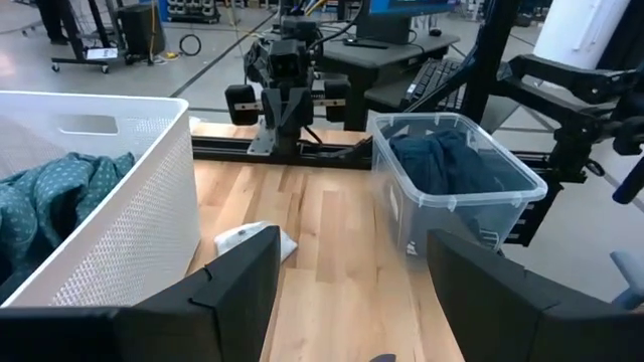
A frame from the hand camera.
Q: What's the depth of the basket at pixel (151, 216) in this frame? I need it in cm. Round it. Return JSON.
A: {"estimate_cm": 32}
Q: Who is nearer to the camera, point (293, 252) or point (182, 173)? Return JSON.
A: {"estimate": "point (182, 173)"}
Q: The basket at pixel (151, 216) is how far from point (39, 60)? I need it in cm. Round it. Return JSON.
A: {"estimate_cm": 453}
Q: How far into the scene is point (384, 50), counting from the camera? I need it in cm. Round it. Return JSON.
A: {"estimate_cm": 98}
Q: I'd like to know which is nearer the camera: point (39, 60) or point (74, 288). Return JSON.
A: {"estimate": "point (74, 288)"}
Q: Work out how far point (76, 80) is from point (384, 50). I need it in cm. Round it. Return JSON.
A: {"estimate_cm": 345}
